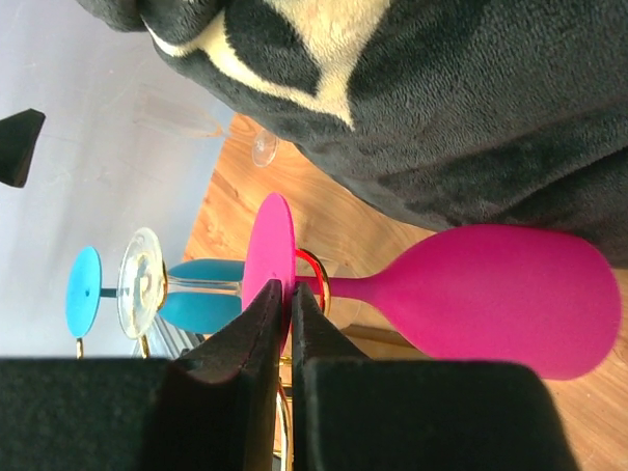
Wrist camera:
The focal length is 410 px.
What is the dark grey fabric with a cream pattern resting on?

A wood-grain surface

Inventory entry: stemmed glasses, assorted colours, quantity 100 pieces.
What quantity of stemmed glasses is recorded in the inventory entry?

100 pieces

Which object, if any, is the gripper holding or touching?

The pink stemmed glass

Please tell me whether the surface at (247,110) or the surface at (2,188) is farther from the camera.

I'd go with the surface at (2,188).

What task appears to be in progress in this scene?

Handling stemmed glasses at a rack

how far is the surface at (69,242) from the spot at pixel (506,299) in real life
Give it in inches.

31.6 inches

